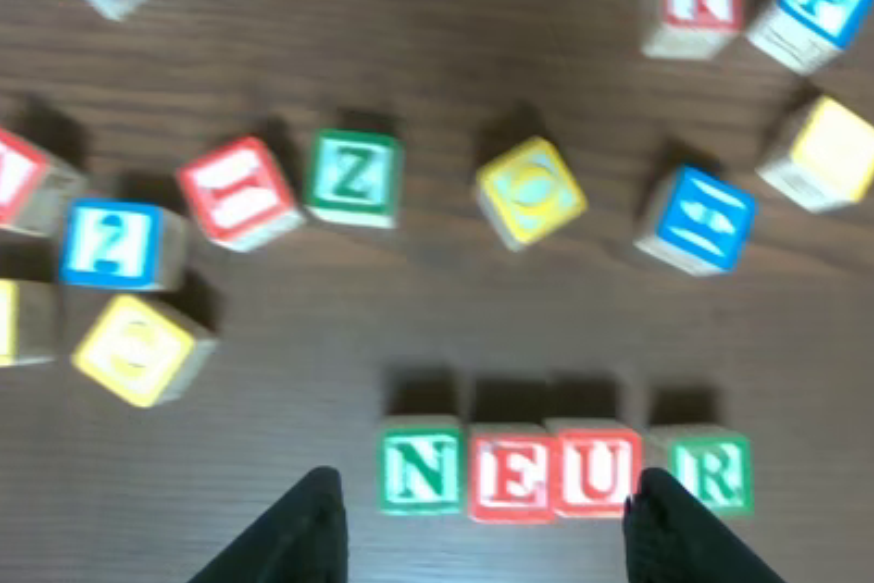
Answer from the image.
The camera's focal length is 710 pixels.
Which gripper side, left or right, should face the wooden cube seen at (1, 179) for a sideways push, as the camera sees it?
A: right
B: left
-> B: left
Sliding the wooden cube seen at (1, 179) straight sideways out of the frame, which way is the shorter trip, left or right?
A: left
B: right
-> A: left
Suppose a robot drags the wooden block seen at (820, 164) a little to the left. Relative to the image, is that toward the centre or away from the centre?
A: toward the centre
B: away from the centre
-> A: toward the centre
